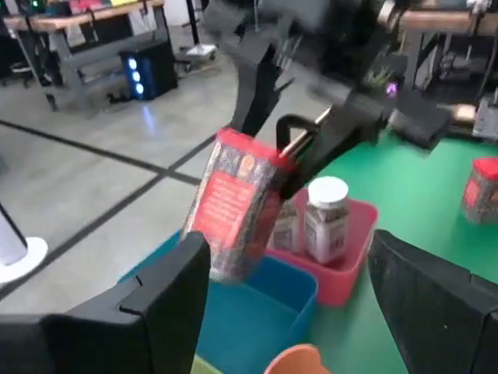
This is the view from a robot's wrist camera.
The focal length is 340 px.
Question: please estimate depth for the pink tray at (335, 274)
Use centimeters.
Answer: About 35.5 centimeters.

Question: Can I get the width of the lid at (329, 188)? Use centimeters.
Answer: About 4.5 centimeters.

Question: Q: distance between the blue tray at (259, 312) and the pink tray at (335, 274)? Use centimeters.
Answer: About 10.7 centimeters.

